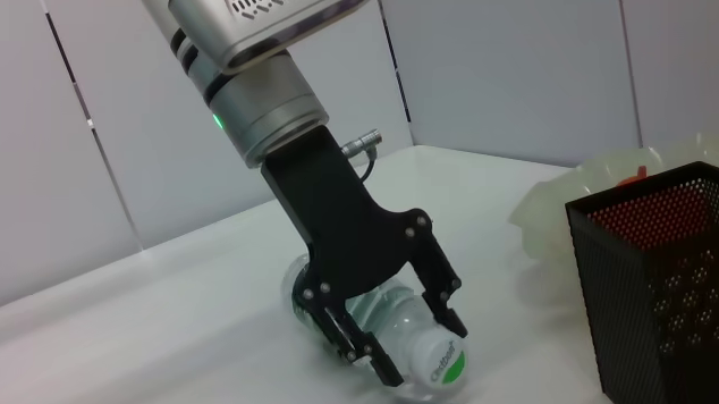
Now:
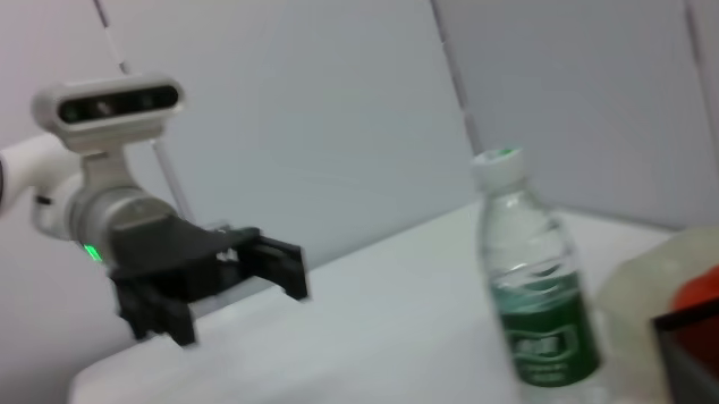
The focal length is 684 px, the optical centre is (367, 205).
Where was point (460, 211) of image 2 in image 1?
[383, 160]
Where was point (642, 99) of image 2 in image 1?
[558, 39]
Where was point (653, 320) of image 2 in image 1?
[568, 202]
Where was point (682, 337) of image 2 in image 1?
[593, 218]
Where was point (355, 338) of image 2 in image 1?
[278, 270]
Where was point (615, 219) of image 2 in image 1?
[529, 161]
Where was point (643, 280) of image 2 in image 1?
[556, 198]
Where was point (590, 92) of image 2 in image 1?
[509, 35]
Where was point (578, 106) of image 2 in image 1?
[498, 50]
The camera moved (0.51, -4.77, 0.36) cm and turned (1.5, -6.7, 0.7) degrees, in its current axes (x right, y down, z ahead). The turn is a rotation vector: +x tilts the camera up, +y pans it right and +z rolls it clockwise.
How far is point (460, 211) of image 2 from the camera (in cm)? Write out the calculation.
Match in image 1: (383, 160)
Lens distortion: small
Without the rotation = (383, 160) rotated by (-1.5, 6.7, -0.7) degrees = (463, 177)
Shift in y = 177 - 211 = -34 px
Pixels from centre = 177 - 205 = -28 px
Depth = (focal length * move down - pixels from centre * move ahead) / shift = (684 * (-4.77) - (-28) * 0.36) / (-34) = (-3262.68 - (-10.08)) / (-34) = -3252.6 / (-34) = 95.7 cm
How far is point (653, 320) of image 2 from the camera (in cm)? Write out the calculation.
Match in image 1: (568, 202)
Lens distortion: small
Without the rotation = (568, 202) rotated by (-1.5, 6.7, -0.7) degrees = (659, 217)
Shift in y = 217 - 320 = -103 px
Pixels from centre = 217 - 205 = 12 px
Depth = (focal length * move down - pixels from centre * move ahead) / shift = (684 * (-4.77) - 12 * 0.36) / (-103) = (-3262.68 - 4.32) / (-103) = -3267 / (-103) = 31.7 cm
